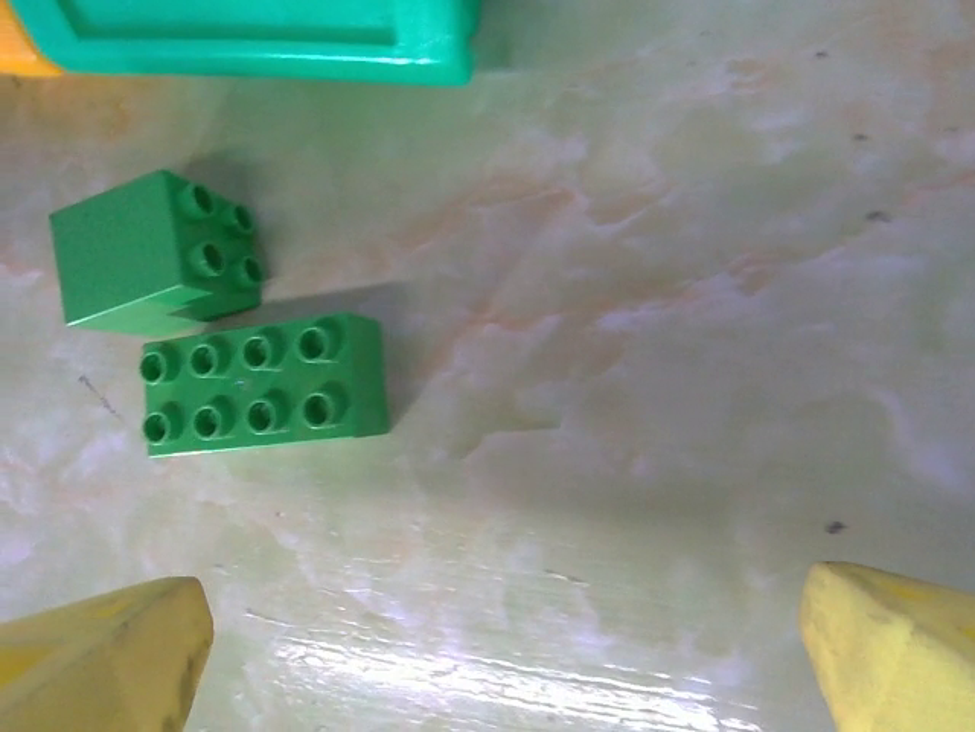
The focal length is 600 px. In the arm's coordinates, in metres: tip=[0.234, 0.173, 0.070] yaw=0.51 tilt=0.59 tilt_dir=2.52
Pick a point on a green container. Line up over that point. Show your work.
Green container: at (404, 41)
Going straight down, the gripper lands at: (566, 531)
Offset right in the picture ≈ -0.026 m
Offset up in the picture ≈ 0.113 m
Picture right, in the arm's axes = (cos(yaw), sin(yaw)) = (cos(0.51), sin(0.51)) = (0.873, 0.488)
Picture up, in the arm's axes = (-sin(yaw), cos(yaw)) = (-0.488, 0.873)
Move = offset right * picture right + offset up * picture up = -0.026 * (0.873, 0.488) + 0.113 * (-0.488, 0.873) = (-0.078, 0.086) m
Goal = tip + move = (0.234, 0.173) + (-0.078, 0.086) = (0.156, 0.259) m
Length of the move = sqrt((-0.078)^2 + 0.086^2) = 0.116 m
Lined up before moving (within 0.02 m)? 0.116 >= 0.02, so no
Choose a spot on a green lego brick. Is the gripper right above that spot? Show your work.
Green lego brick: at (302, 380)
Going straight down, the gripper lands at: (566, 531)
Offset right in the picture ≈ -0.060 m
Offset up in the picture ≈ 0.040 m
Picture right, in the arm's axes = (cos(yaw), sin(yaw)) = (cos(0.51), sin(0.51)) = (0.873, 0.488)
Picture up, in the arm's axes = (-sin(yaw), cos(yaw)) = (-0.488, 0.873)
Move = offset right * picture right + offset up * picture up = -0.060 * (0.873, 0.488) + 0.040 * (-0.488, 0.873) = (-0.072, 0.006) m
Goal = tip + move = (0.234, 0.173) + (-0.072, 0.006) = (0.162, 0.179) m
Length of the move = sqrt((-0.072)^2 + 0.006^2) = 0.072 m
Lined up (within 0.02 m)? 0.072 >= 0.02, so no
